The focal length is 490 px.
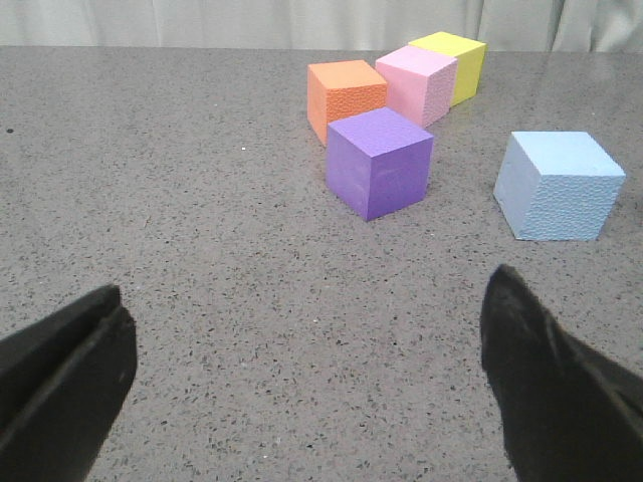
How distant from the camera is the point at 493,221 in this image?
1.274ft

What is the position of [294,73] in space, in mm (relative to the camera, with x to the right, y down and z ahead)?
(-35, -183, 624)

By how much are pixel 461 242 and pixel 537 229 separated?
5.5 centimetres

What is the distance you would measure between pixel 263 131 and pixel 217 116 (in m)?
0.061

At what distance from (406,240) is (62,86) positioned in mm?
457

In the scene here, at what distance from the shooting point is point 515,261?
35.2 cm

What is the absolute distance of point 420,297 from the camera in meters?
0.322

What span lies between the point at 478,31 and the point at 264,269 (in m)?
0.518

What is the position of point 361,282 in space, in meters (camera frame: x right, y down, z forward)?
(0.026, 0.043, 0.332)

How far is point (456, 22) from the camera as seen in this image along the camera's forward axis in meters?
0.677

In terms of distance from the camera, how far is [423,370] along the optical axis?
10.96 inches

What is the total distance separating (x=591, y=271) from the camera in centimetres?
34.5

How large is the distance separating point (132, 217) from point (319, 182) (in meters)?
0.156

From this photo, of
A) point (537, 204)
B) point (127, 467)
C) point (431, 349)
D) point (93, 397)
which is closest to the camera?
point (93, 397)

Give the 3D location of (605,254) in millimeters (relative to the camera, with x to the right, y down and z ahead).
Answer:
(205, 26, 359)

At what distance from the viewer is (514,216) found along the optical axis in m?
0.373

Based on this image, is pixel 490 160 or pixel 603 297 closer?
pixel 603 297

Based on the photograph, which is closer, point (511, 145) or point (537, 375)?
point (537, 375)

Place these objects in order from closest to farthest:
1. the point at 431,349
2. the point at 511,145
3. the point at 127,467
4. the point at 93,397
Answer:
the point at 93,397, the point at 127,467, the point at 431,349, the point at 511,145

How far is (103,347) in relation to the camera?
0.276 feet

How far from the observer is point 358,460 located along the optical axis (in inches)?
9.37

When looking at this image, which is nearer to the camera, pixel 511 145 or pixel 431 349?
pixel 431 349

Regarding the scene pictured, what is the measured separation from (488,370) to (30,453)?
8.0cm
